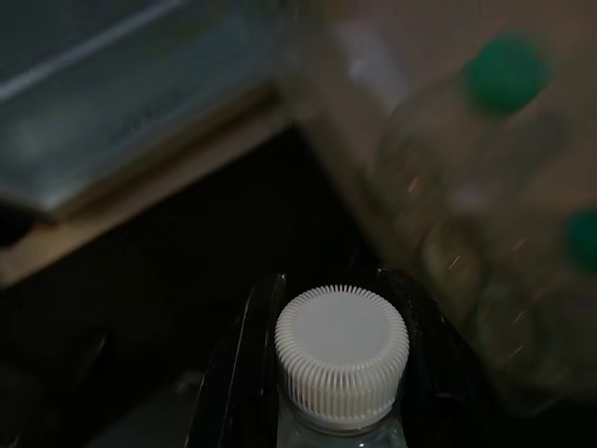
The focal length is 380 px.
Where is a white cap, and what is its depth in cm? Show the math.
Pixel: (340, 335)
Edge pixels: (341, 286), (341, 429)
Size in the image = 429 - 286 = 143 px
True size: about 2.8 cm
Distance = focal length * true size / size in the image = 380 * 2.8 / 143 = 7.4 cm
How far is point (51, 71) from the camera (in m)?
0.430
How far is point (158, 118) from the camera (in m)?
0.630
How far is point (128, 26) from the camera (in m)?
0.436
